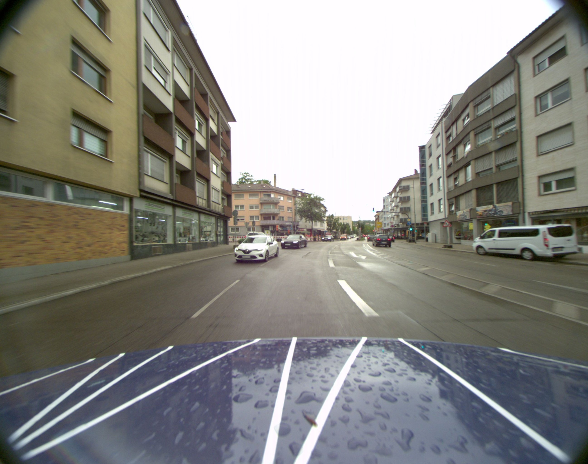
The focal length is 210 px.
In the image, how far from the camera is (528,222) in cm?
1565

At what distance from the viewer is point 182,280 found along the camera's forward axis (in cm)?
737

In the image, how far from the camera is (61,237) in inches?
299

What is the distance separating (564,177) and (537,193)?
160 cm

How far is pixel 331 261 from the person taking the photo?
11.9 metres

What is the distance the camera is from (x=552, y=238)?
36.4ft

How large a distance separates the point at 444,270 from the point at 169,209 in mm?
16474

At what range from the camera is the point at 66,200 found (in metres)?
10.3

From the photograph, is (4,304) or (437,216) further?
(437,216)

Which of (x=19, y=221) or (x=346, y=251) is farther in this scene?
(x=346, y=251)

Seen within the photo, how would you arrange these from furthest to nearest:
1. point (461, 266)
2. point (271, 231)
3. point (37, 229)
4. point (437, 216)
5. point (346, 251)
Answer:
1. point (271, 231)
2. point (437, 216)
3. point (346, 251)
4. point (461, 266)
5. point (37, 229)

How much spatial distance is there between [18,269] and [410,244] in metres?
33.7

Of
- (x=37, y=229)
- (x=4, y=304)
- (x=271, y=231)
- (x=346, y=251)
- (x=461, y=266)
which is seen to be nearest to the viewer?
(x=4, y=304)

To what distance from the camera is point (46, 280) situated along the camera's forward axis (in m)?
7.02

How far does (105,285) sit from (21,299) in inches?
61.7

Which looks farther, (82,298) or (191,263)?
(191,263)

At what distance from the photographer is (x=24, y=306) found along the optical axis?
4.56 m

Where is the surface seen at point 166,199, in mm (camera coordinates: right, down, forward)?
(-8246, -2235, 13250)

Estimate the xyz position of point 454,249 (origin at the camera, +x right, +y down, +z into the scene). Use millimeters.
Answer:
(15067, 1421, 19493)

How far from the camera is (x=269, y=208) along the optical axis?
49837 mm

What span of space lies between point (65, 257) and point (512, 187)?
93.5ft

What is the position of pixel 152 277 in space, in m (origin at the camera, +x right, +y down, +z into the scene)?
(-5.52, 1.66, 7.99)

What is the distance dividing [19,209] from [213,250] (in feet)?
38.7
